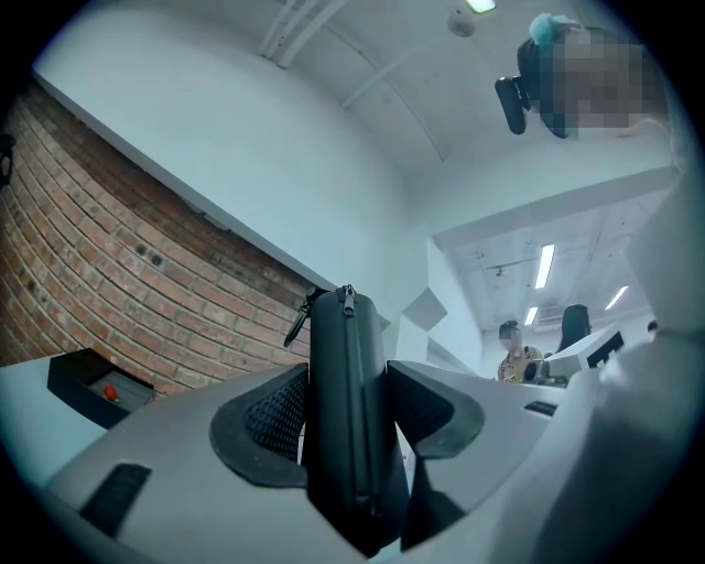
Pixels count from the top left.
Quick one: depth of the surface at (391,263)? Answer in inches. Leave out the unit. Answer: 42.1
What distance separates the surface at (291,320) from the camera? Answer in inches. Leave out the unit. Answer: 26.1
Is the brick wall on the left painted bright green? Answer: No, the bricks on the left are reddish-brown.
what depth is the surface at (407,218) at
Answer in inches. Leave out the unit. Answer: 54.4
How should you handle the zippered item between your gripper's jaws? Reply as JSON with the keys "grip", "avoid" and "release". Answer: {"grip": "hold it by its sides with gentle, steady pressure", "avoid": "squeezing hard or snagging the zipper pull and clip", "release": "open the jaws only once it is resting stably on a surface"}
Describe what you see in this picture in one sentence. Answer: A gripper holds a dark zippered case upright in a white-walled room with a brick wall on the left, while people with blurred faces appear on the right.
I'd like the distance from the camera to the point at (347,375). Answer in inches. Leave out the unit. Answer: 3.3
